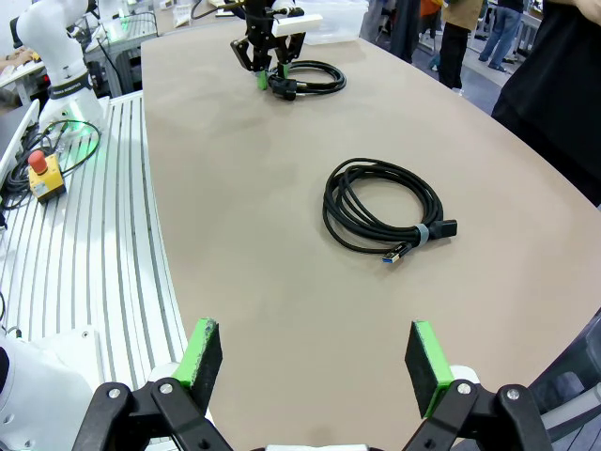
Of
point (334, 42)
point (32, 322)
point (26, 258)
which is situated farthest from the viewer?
point (334, 42)

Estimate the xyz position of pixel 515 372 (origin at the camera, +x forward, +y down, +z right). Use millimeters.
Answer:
(245, 125, 190)

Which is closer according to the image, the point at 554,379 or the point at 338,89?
the point at 338,89

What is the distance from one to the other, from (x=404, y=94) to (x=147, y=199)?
1.720 feet

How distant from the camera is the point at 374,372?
253mm

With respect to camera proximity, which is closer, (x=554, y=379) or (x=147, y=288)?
(x=147, y=288)

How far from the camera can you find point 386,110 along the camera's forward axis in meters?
0.539

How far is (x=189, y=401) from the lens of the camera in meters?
0.082

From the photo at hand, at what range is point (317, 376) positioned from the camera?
9.88 inches

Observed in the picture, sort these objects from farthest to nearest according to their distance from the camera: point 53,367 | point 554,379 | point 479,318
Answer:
point 554,379 → point 53,367 → point 479,318

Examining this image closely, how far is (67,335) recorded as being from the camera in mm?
385

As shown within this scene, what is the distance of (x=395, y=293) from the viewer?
0.303 m

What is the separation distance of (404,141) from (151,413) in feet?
1.564

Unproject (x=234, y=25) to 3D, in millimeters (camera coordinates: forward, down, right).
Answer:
(937, -661, -217)

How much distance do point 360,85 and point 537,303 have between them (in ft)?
1.629

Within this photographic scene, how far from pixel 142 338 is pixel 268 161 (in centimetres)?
29.3

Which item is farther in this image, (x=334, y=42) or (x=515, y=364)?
(x=334, y=42)

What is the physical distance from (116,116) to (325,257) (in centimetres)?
82.7

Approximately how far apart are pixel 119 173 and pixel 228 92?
297 millimetres

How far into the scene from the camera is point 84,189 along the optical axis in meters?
0.621

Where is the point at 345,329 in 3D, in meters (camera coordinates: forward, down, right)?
(0.279, 0.081, 0.036)

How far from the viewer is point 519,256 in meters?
0.333

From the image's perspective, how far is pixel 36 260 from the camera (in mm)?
491
